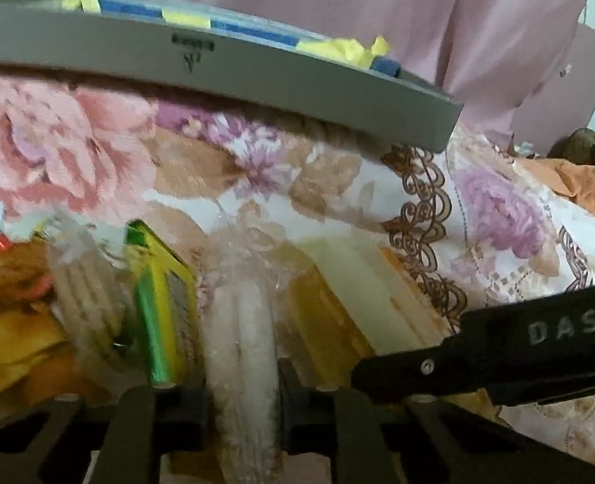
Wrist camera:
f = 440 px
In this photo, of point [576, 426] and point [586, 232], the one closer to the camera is point [576, 426].
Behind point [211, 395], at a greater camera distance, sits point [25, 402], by 2.4 cm.
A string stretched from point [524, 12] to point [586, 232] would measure 33.8 cm.
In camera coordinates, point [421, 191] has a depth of 29.4 cm.
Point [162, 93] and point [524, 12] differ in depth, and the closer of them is point [162, 93].
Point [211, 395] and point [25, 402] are 8.3 cm apart.
